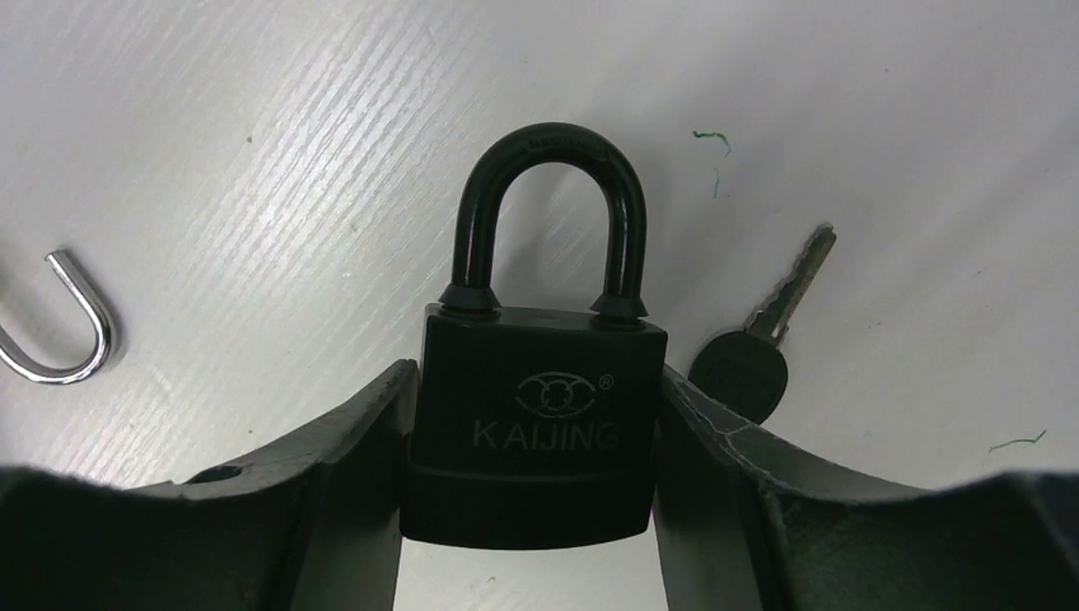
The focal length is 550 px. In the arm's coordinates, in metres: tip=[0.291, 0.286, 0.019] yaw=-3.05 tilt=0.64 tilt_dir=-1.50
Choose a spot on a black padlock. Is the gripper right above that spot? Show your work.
Black padlock: at (535, 427)
Going straight down, the gripper lands at: (531, 369)
Offset right in the image ≈ 0.000 m
Offset up in the image ≈ 0.002 m
Image right, in the arm's axes = (cos(yaw), sin(yaw)) = (cos(-3.05), sin(-3.05)) = (-0.996, -0.091)
Image up, in the arm's axes = (-sin(yaw), cos(yaw)) = (0.091, -0.996)
Move = offset right · image right + offset up · image up = 0.000 · (-0.996, -0.091) + 0.002 · (0.091, -0.996) = (0.000, -0.002) m
Goal = tip + move = (0.291, 0.286) + (0.000, -0.002) = (0.291, 0.284) m
Distance to move = √(0.000² + (-0.002)²) = 0.002 m
Lined up (within 0.02 m)? 0.002 < 0.02, so yes
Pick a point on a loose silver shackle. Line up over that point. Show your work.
Loose silver shackle: at (106, 334)
Going straight down, the gripper lands at: (531, 369)
Offset right in the image ≈ -0.121 m
Offset up in the image ≈ 0.008 m
Image right, in the arm's axes = (cos(yaw), sin(yaw)) = (cos(-3.05), sin(-3.05)) = (-0.996, -0.091)
Image up, in the arm's axes = (-sin(yaw), cos(yaw)) = (0.091, -0.996)
Move = offset right · image right + offset up · image up = -0.121 · (-0.996, -0.091) + 0.008 · (0.091, -0.996) = (0.121, 0.003) m
Goal = tip + move = (0.291, 0.286) + (0.121, 0.003) = (0.412, 0.289) m
Distance to move = √(0.121² + 0.003²) = 0.121 m
Lined up before moving (within 0.02 m)? 0.121 ≥ 0.02, so no
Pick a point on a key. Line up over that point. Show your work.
Key: at (752, 363)
Going straight down, the gripper lands at: (531, 369)
Offset right in the image ≈ 0.064 m
Offset up in the image ≈ -0.002 m
Image right, in the arm's axes = (cos(yaw), sin(yaw)) = (cos(-3.05), sin(-3.05)) = (-0.996, -0.091)
Image up, in the arm's axes = (-sin(yaw), cos(yaw)) = (0.091, -0.996)
Move = offset right · image right + offset up · image up = 0.064 · (-0.996, -0.091) + (-0.002) · (0.091, -0.996) = (-0.064, -0.004) m
Goal = tip + move = (0.291, 0.286) + (-0.064, -0.004) = (0.227, 0.282) m
Distance to move = √((-0.064)² + (-0.004)²) = 0.064 m
Lined up before moving (within 0.02 m)? 0.064 ≥ 0.02, so no
